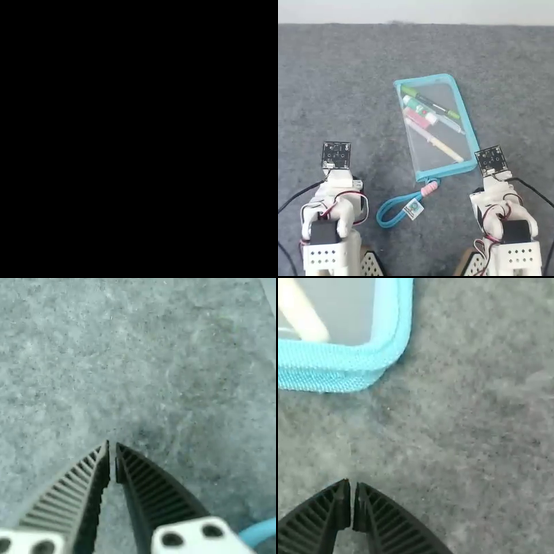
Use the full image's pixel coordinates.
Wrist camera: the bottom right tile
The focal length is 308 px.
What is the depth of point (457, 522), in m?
0.14
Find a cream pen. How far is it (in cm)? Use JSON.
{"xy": [291, 307], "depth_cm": 14.1}
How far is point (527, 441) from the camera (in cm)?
14.5
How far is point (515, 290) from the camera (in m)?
0.15
